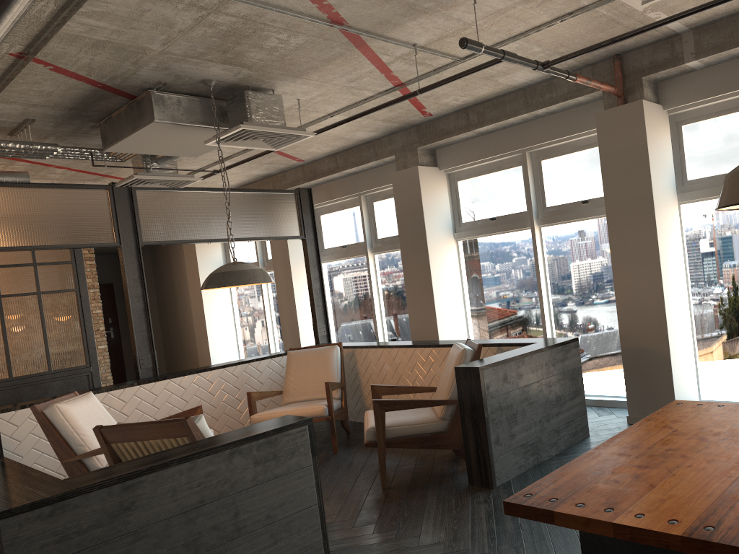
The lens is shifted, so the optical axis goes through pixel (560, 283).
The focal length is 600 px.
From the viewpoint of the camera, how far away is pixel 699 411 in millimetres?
2424

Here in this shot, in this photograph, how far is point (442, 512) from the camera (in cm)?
371

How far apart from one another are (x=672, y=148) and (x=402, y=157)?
3130 millimetres

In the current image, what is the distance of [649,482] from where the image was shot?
5.73 feet

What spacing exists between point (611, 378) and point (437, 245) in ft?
7.98

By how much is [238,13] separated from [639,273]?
329cm

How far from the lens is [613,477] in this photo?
181 cm

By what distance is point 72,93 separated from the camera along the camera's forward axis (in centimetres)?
440

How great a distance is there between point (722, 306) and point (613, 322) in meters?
1.11

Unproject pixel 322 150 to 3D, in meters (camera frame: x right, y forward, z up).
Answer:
(-2.83, 7.14, 1.58)

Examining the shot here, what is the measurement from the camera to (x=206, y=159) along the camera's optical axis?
689 cm

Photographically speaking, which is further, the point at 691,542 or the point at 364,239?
the point at 364,239

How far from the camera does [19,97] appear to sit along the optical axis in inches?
171

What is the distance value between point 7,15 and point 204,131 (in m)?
2.61

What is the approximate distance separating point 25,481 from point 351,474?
2.41 meters

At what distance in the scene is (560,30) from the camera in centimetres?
430

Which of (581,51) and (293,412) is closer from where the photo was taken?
(581,51)

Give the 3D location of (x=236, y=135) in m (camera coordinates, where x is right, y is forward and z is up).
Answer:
(-2.49, 4.61, 1.14)

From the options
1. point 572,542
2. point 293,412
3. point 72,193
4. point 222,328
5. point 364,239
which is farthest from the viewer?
point 222,328

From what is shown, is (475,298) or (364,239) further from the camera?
(364,239)

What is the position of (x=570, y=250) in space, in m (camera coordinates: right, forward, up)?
(0.11, 6.03, 0.33)

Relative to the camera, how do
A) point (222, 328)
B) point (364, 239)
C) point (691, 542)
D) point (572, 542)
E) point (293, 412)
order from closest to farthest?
1. point (691, 542)
2. point (572, 542)
3. point (293, 412)
4. point (364, 239)
5. point (222, 328)

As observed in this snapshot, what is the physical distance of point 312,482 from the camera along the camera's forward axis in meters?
2.98
